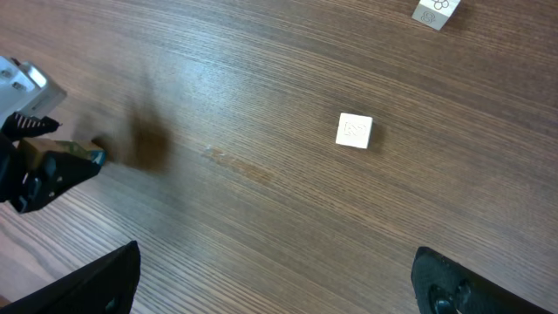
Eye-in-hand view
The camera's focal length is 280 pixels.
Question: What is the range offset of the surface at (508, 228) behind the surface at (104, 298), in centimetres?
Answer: About 19.4 cm further away.

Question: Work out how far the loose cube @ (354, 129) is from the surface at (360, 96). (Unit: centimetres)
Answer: roughly 4.9 cm

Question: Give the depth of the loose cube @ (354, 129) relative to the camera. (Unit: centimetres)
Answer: 27.6 cm, roughly.

